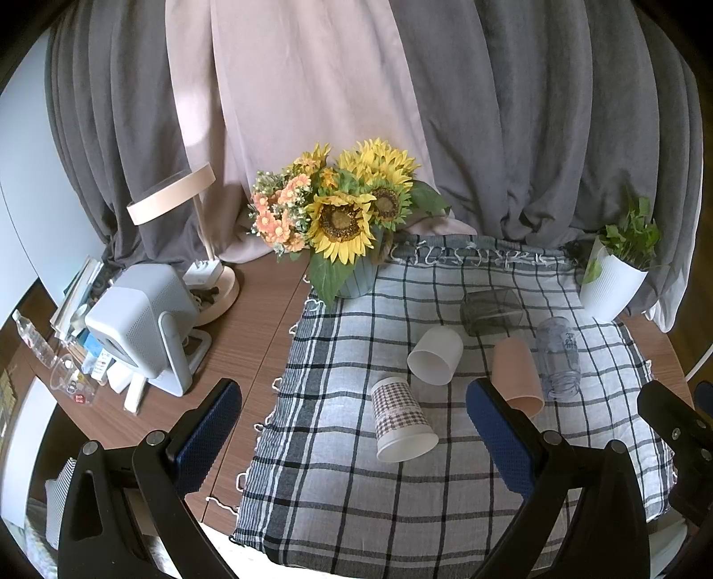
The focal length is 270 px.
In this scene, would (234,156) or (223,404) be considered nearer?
(223,404)

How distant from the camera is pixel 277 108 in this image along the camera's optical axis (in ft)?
1.264

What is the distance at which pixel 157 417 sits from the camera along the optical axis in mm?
354

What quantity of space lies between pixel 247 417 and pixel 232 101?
548mm

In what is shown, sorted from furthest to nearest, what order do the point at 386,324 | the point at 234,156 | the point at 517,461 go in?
the point at 234,156, the point at 386,324, the point at 517,461

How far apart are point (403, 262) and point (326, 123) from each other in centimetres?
33.2

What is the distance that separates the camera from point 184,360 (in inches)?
14.46

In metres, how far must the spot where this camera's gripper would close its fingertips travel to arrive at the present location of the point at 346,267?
0.246

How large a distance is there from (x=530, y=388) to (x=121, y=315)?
1.776 ft

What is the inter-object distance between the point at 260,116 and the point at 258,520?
0.628 m

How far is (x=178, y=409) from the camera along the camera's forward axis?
36.8cm

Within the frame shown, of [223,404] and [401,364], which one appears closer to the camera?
[223,404]

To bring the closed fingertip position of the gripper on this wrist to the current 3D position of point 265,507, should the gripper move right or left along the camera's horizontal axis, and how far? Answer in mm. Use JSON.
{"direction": "left", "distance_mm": 109}

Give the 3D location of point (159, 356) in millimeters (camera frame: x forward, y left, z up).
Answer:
(327, 288, -79)

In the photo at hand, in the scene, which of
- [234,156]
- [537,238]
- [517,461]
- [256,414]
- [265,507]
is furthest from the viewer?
[234,156]

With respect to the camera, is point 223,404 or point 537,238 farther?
point 537,238

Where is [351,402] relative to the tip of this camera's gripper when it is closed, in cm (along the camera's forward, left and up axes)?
(23.4, 0.3, -10.4)

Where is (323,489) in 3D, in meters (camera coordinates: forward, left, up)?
(0.277, 0.037, -0.228)

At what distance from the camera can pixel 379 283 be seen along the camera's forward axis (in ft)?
1.782

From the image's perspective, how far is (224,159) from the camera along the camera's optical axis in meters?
0.544

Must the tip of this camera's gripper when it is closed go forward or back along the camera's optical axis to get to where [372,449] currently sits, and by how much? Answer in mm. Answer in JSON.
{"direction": "forward", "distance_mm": 181}

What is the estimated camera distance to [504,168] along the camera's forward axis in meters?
0.418

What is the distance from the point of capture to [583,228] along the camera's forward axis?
496 mm

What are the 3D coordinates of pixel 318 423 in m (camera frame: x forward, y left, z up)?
(0.345, 0.047, -0.163)

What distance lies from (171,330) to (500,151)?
62.4cm

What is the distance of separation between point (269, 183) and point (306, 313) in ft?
0.822

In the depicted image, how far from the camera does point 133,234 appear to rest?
2.217 ft
